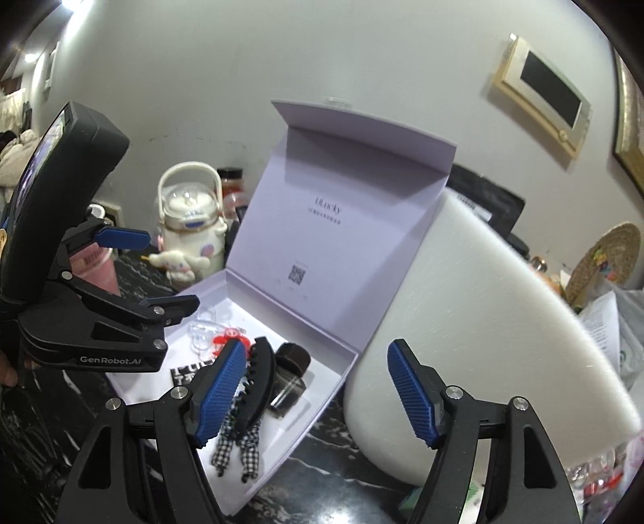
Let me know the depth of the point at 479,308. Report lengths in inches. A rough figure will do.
5 inches.
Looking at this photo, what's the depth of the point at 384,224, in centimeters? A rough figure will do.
26 centimeters.
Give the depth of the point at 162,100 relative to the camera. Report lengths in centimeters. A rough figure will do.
45 centimeters.
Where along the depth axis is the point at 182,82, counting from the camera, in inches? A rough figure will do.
16 inches.
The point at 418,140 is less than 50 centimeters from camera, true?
Yep.
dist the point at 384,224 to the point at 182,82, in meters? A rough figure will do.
0.62 meters.
